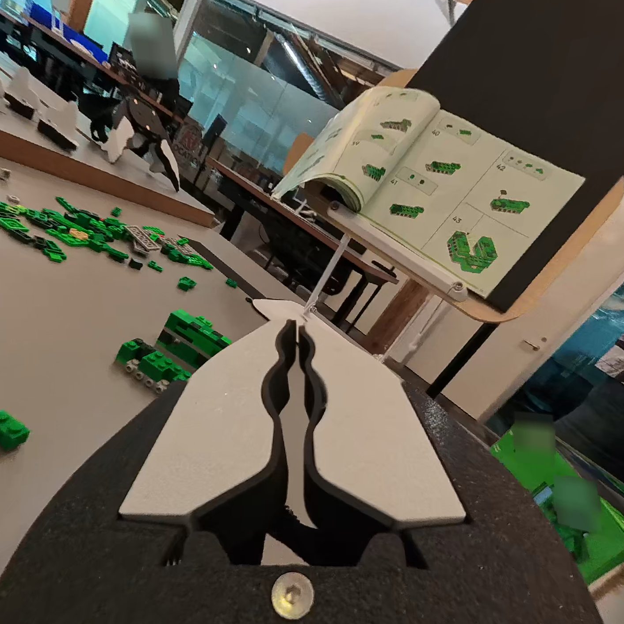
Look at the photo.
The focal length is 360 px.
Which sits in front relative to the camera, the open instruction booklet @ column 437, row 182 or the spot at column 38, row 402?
spot at column 38, row 402
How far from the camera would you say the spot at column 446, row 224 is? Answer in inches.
18.2
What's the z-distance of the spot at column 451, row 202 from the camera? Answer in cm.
46.8
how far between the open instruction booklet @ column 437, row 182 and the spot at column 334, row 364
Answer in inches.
17.4
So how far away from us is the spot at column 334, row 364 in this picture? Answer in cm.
10.1
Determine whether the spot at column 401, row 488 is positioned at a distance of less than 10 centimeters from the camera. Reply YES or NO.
YES
